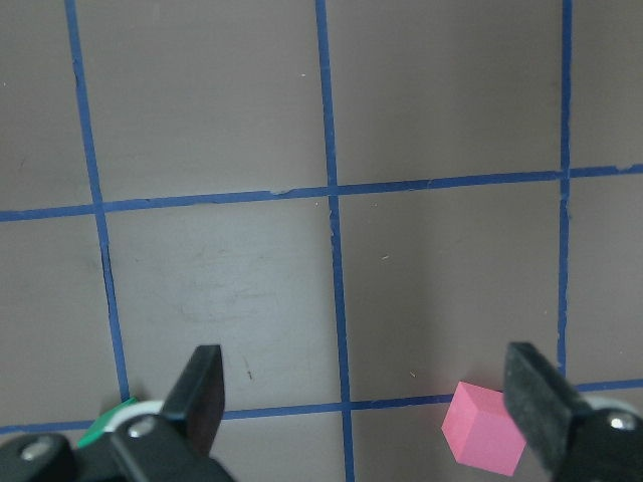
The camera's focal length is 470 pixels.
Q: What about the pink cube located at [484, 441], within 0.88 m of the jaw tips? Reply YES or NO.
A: YES.
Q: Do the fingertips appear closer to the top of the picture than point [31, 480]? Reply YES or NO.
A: YES.
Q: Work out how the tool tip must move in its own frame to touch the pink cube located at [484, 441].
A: Right 0.133 m, then down 0.216 m, then forward 0.262 m.
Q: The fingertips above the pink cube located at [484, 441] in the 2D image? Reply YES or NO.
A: YES.
